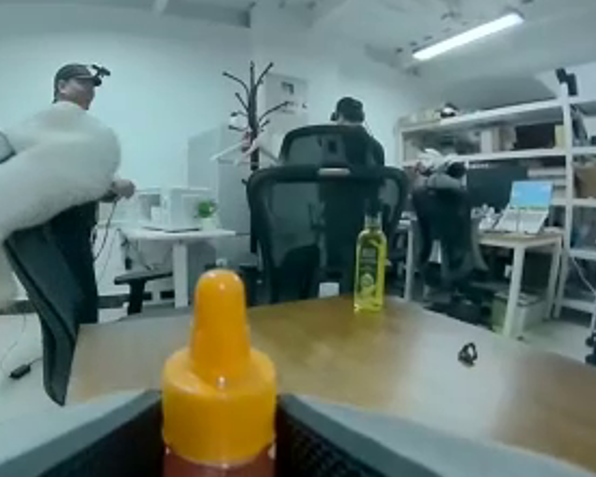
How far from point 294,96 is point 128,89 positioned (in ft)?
5.221

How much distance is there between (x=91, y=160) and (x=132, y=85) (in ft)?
9.652

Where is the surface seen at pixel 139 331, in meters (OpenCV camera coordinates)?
(-0.238, 0.146, 0.449)

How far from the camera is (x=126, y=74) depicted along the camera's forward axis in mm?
2415

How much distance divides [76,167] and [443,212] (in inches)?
97.71

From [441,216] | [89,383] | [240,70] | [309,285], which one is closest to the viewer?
[89,383]

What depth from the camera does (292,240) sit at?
1.092 metres

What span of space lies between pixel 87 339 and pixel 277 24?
3.523 m

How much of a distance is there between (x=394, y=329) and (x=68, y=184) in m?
0.498

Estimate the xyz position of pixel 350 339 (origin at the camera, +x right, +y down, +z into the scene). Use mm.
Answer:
(80, 148, 479)

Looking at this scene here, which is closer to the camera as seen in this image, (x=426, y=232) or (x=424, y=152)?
(x=426, y=232)

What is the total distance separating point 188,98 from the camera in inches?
107.35

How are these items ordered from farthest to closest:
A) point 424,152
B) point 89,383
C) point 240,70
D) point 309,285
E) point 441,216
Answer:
point 424,152
point 240,70
point 441,216
point 309,285
point 89,383

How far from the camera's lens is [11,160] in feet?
0.399

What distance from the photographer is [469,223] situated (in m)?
2.215

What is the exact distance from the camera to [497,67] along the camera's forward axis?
3520 mm

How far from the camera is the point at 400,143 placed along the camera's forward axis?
3.988 m

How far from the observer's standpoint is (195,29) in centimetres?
272.1

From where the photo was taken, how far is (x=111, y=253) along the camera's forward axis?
2.471 metres

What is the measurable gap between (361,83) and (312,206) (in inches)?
126.38

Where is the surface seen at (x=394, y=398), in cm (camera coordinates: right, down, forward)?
(10.5, 16.5, 32.9)

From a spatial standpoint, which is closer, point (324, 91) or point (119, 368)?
point (119, 368)
